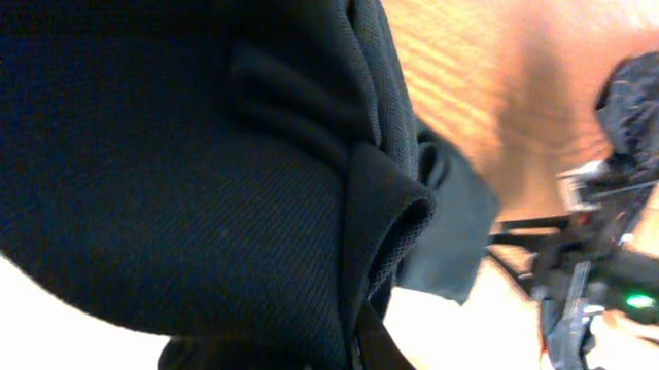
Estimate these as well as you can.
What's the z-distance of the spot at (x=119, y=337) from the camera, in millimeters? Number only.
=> 205
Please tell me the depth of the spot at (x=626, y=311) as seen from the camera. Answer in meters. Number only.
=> 0.270
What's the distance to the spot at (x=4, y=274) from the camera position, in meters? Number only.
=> 0.170
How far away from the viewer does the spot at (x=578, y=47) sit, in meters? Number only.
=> 0.446
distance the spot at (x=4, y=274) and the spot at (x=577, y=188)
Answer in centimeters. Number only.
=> 39.9
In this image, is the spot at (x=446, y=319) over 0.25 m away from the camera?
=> yes
